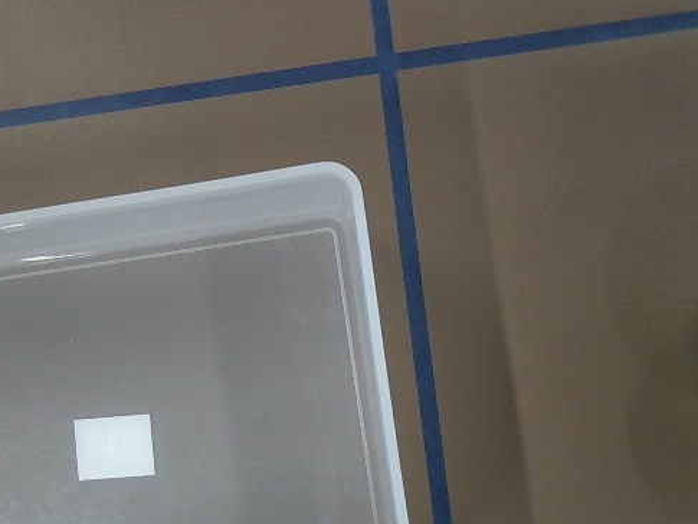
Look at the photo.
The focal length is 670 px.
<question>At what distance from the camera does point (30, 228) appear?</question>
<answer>~29.8 centimetres</answer>
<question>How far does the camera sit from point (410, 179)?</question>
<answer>~37.7 centimetres</answer>
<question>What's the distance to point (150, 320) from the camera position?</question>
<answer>~37.4 centimetres</answer>
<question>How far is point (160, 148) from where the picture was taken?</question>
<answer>~37.9 centimetres</answer>
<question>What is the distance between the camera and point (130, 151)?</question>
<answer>~37.9 centimetres</answer>
